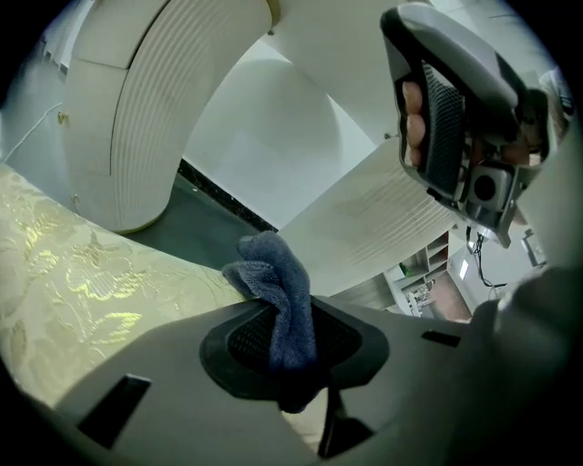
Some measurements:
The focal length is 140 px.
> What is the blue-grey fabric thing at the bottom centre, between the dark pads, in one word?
Cloth
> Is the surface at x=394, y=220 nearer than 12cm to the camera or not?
No
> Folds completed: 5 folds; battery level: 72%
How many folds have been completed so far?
5 folds have been completed so far.
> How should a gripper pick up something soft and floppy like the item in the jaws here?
Pinch a thick fold firmly
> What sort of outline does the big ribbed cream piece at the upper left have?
Rounded and curved
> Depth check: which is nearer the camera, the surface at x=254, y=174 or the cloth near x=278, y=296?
cloth near x=278, y=296
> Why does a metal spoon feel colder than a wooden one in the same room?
Metal conducts heat away from your hand faster than wood does.
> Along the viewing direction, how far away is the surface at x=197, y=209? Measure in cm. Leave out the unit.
59
